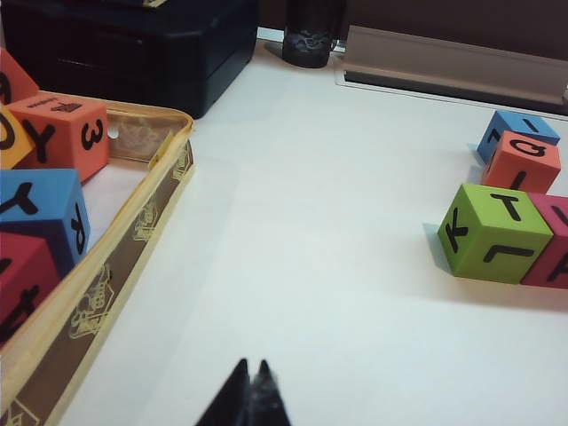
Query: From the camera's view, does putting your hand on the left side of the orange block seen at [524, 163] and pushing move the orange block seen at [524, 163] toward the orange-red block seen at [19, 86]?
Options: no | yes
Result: no
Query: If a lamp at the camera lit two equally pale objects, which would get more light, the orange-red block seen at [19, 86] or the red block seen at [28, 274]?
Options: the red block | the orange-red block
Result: the red block
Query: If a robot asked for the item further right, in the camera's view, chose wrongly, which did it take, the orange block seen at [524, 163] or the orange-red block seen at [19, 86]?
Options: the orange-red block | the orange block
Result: the orange-red block
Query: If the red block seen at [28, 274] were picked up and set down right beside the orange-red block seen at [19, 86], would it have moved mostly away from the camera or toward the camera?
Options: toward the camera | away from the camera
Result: away from the camera
